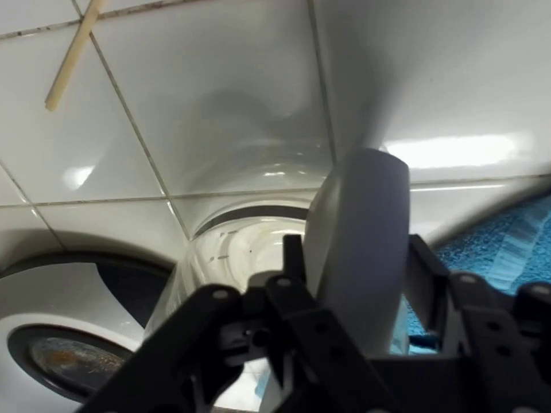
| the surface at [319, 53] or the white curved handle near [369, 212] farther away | the surface at [319, 53] |
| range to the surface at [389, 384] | 9 cm |
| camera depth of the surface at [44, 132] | 26 cm |
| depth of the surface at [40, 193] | 30 cm |
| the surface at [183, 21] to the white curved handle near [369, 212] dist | 13 cm |
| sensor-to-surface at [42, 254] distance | 35 cm |
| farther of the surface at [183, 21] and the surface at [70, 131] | the surface at [70, 131] |
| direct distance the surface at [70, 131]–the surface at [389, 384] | 24 cm |
